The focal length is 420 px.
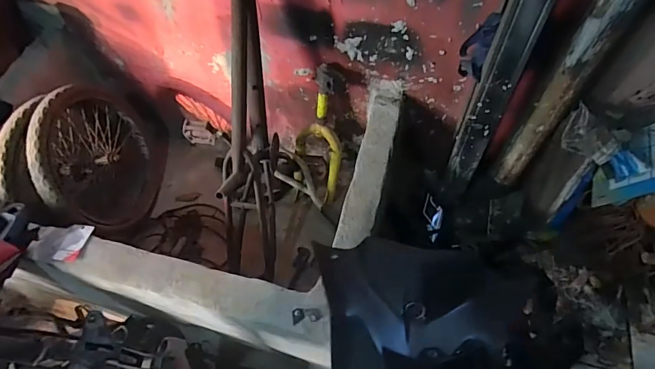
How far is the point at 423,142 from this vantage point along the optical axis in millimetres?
1348

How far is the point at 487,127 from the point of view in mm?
1037

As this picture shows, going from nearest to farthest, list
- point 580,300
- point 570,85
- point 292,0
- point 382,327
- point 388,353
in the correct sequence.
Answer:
point 388,353 → point 382,327 → point 570,85 → point 292,0 → point 580,300

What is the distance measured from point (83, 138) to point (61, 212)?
0.24 metres

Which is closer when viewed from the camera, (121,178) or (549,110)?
(549,110)

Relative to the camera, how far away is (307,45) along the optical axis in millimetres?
1185

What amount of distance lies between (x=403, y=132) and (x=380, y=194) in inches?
14.59

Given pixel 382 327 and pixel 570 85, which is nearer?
pixel 382 327

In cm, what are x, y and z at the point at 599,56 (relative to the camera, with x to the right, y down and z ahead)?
(55.7, -26.1, 86.6)

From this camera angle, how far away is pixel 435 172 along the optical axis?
4.622 ft

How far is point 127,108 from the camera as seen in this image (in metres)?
1.62

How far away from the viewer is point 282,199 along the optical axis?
149.6cm

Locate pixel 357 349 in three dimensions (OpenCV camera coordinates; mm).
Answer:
(38, 208, 535)

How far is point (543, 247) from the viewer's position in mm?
1263

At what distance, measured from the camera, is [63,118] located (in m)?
1.27

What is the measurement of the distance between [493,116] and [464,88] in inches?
6.77

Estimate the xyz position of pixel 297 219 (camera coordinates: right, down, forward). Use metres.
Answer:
(-0.106, 0.123, 1.477)

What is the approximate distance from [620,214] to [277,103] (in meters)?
1.05

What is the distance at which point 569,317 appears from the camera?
3.723ft

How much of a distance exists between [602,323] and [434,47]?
34.49 inches

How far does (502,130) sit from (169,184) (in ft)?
3.77

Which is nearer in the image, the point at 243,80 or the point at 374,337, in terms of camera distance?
the point at 374,337

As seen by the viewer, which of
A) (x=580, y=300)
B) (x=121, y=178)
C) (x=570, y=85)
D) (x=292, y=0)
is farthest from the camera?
(x=121, y=178)
